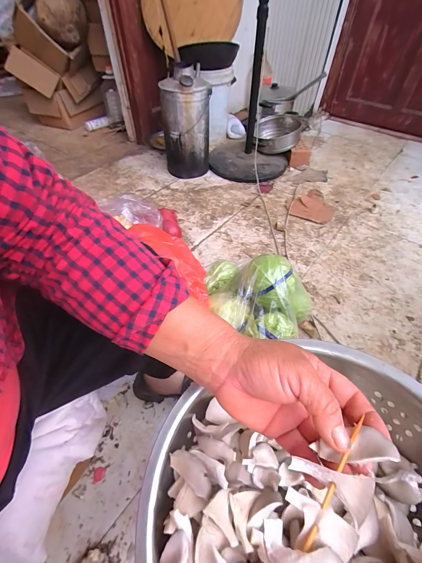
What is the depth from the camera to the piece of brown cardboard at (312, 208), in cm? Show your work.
Edge pixels: (285, 207), (333, 208)
Real size parallel to the image plane ≈ 21.5 cm
Size in pixels = √((333 − 285)² + (208 − 207)²) = 48 px
Focal length ≈ 270 px
Distance from the camera = focal length × real size / size in pixels = 270 × 21.5 / 48 = 120.9 cm
